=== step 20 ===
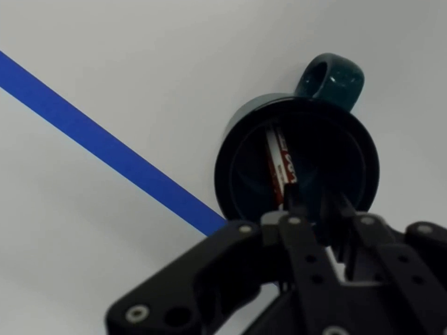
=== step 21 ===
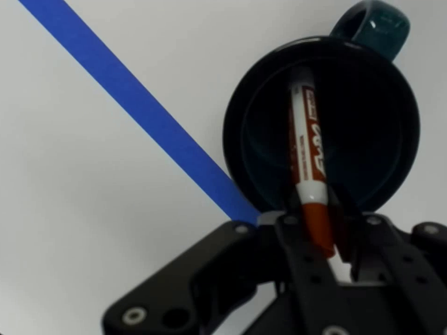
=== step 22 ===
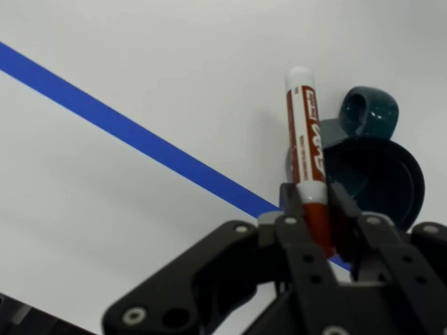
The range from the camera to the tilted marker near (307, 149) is 17.4 cm.
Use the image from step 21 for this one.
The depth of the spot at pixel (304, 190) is 15.9 cm.
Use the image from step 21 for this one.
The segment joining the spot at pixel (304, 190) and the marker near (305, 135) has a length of 3.4 cm.
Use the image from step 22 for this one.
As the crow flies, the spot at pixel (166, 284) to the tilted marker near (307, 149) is 10.8 cm.
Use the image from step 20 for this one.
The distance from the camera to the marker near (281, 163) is 23.3 cm.
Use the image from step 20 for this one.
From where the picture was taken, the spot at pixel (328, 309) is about 7.4 cm away.
